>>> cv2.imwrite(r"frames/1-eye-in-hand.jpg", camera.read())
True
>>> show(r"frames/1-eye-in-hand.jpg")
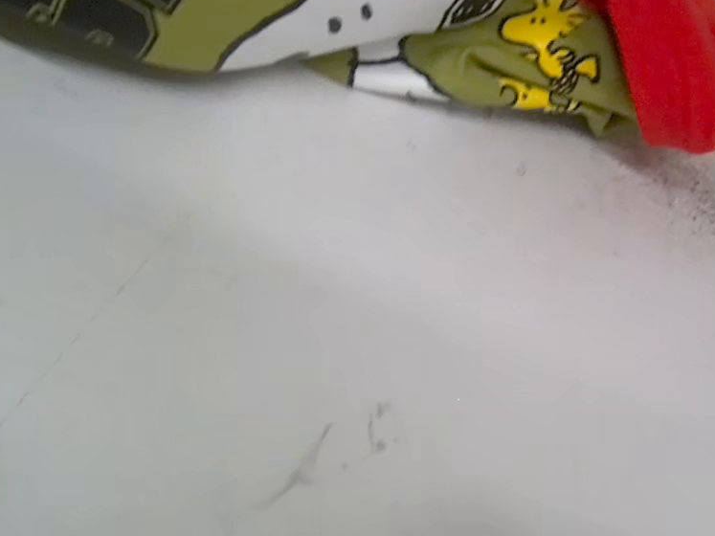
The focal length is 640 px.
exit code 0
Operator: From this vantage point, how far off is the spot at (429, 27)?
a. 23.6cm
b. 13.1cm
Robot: a
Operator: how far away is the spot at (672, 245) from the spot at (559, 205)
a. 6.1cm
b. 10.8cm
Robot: a
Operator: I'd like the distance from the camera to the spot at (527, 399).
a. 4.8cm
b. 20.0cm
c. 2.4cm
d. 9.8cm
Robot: b
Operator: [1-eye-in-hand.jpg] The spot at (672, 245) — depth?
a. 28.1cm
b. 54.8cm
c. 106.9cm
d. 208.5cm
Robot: a
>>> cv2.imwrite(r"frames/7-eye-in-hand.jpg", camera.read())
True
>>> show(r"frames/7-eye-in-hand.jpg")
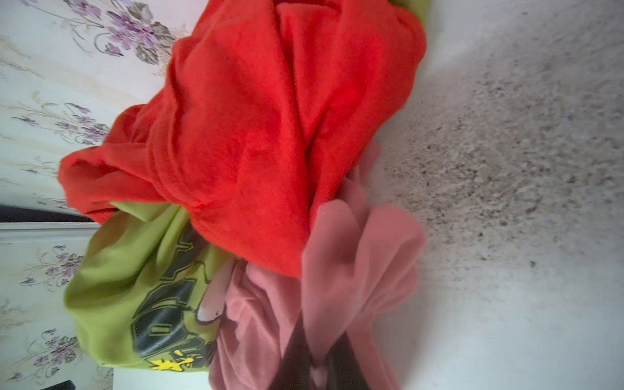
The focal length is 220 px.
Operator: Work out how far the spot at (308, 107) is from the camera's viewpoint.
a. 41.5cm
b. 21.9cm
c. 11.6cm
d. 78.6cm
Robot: c
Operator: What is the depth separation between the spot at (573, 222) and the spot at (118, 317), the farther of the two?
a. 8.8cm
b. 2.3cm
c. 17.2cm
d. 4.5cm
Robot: d
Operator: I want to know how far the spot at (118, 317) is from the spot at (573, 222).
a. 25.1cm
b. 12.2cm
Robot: a
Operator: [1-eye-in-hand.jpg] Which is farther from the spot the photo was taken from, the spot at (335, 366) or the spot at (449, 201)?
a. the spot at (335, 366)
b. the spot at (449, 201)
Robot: b
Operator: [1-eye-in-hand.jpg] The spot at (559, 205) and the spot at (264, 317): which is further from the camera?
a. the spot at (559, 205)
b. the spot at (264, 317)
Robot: a
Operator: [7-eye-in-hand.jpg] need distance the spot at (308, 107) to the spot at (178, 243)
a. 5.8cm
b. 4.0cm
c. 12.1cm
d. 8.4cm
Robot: c
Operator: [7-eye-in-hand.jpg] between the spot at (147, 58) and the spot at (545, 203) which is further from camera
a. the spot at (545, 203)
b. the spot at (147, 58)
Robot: b
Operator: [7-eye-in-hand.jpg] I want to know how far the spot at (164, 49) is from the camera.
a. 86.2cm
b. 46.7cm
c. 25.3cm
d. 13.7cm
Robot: c
